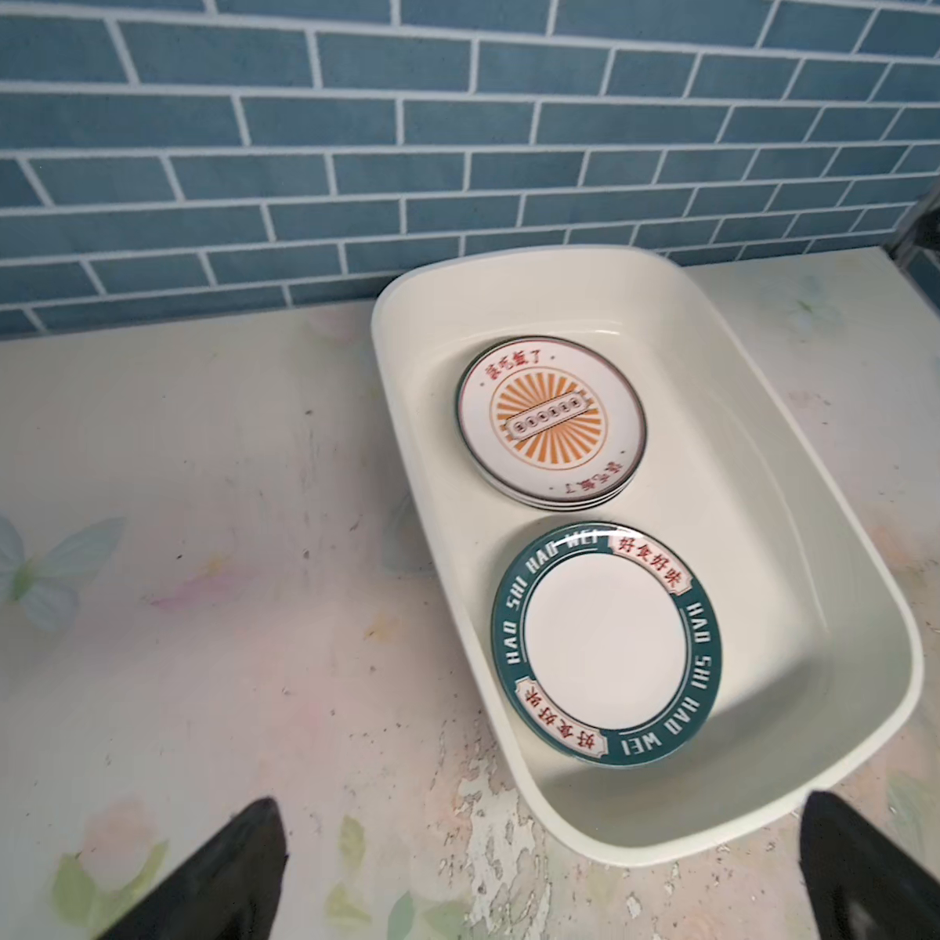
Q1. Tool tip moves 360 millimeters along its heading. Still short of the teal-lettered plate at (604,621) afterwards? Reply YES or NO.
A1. NO.

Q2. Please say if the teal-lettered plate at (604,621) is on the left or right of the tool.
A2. right

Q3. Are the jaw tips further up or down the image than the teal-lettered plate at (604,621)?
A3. Down.

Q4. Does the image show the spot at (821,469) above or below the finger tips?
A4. Above.

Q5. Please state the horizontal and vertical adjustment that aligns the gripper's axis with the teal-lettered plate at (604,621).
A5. Right 54 millimeters and down 177 millimeters.

